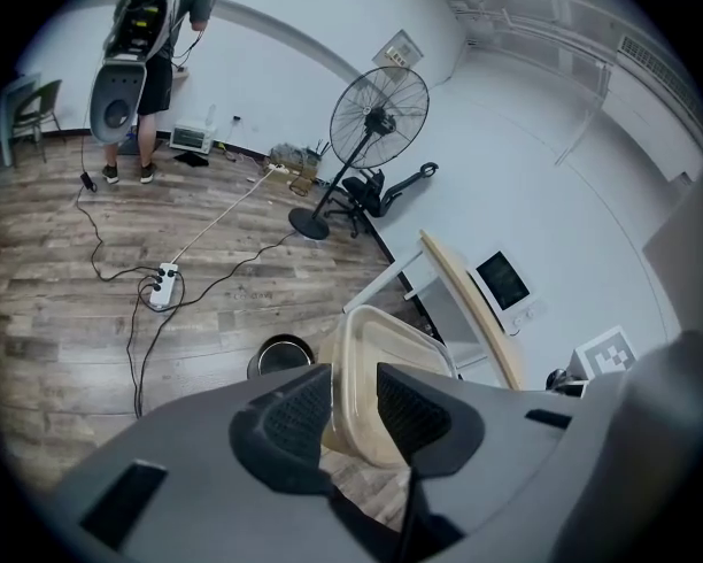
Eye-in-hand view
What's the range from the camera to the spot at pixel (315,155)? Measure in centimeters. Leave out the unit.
189.7
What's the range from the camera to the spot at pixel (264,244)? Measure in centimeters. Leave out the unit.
117.4
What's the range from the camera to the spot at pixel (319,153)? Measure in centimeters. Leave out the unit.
200.8
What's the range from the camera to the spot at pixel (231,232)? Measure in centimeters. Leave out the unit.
105.0
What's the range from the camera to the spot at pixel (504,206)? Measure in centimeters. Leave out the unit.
126.0
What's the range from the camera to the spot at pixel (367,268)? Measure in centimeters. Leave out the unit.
180.7
